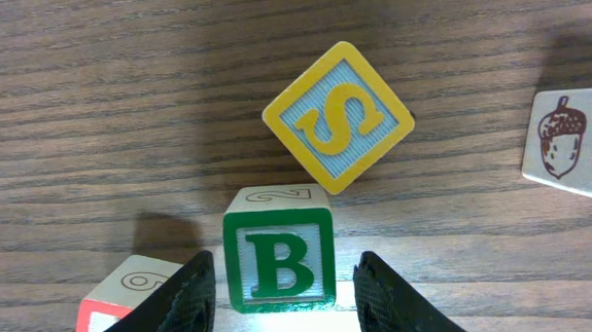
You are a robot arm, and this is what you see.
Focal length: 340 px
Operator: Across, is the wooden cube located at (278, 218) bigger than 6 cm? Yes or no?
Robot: no
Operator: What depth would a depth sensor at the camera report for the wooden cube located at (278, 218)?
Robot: ~8.9 cm
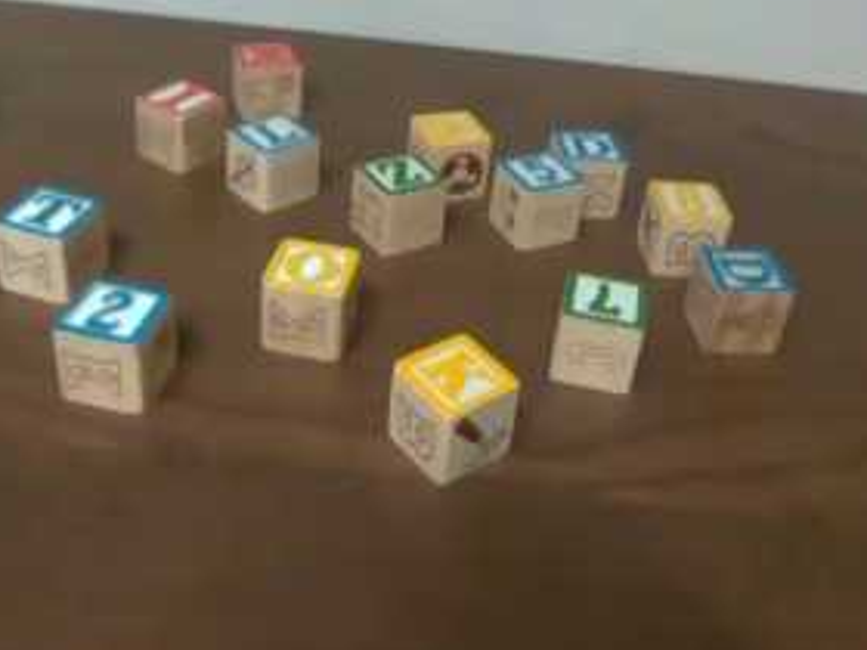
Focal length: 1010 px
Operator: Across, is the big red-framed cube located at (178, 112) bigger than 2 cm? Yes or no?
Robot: yes
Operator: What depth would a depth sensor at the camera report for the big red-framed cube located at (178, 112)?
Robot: ~44.7 cm
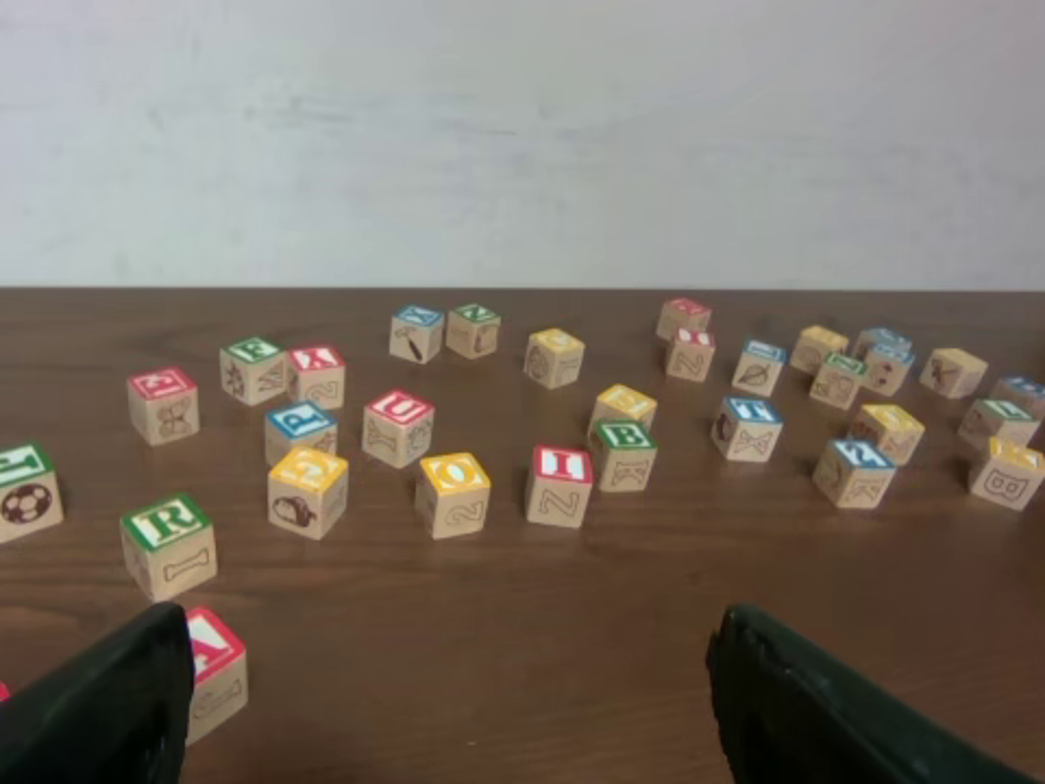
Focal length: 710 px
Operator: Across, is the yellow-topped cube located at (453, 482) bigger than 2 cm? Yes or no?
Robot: yes
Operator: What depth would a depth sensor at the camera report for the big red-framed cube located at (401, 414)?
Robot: ~40.4 cm
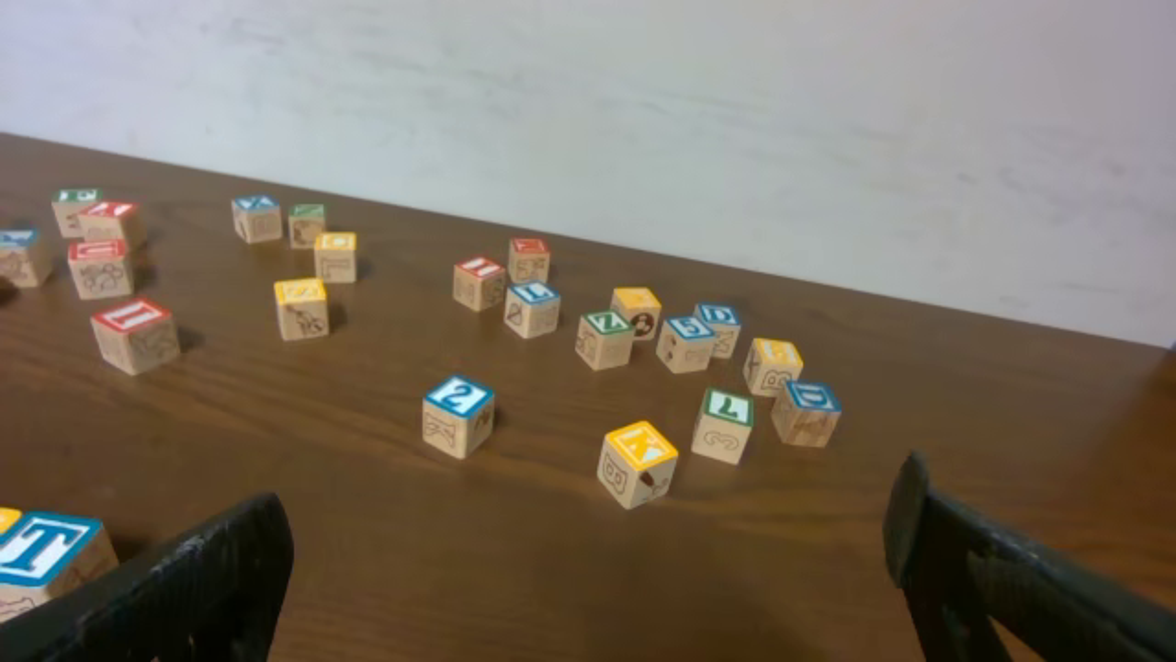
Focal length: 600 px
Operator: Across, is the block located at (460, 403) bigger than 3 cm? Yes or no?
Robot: yes
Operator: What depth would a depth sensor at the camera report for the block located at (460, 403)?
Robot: ~32.9 cm
